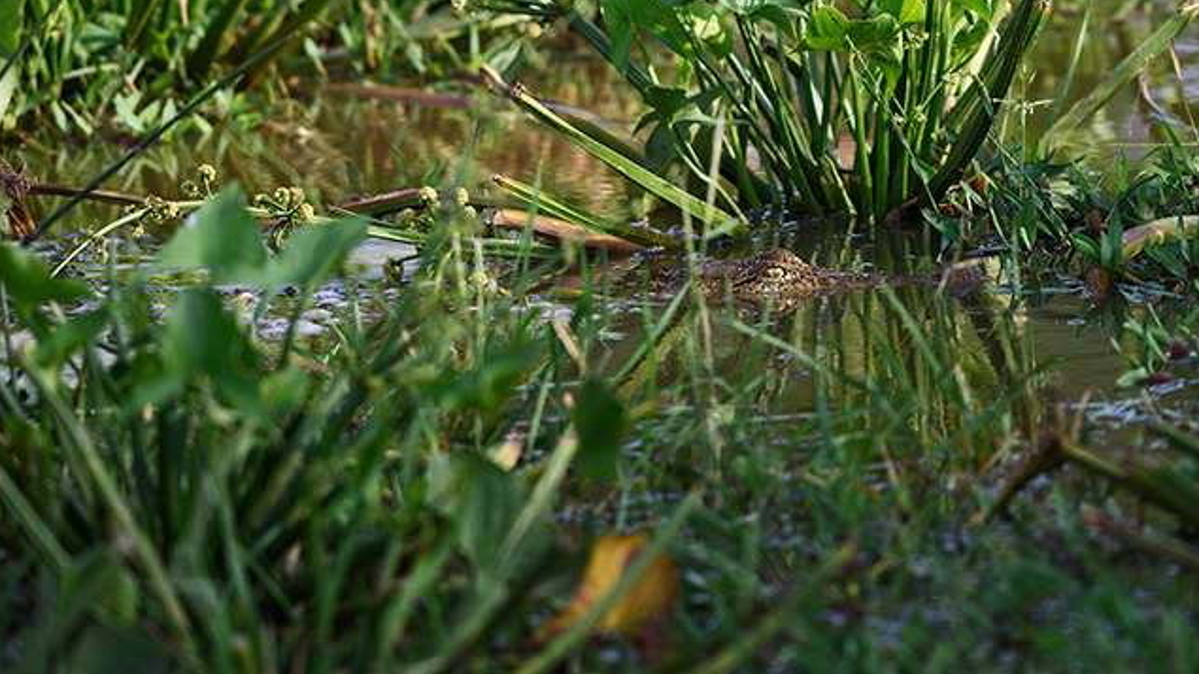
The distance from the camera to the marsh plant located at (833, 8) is 2.78 m.
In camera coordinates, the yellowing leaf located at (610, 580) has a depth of 2.26 m.
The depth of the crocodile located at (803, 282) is 2.83 m.
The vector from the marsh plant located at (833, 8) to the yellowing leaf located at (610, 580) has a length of 0.74 m.
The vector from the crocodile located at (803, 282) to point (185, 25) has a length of 1.02 m.
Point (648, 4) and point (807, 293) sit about 0.33 m from each other.
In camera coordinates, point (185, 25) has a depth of 3.49 m.
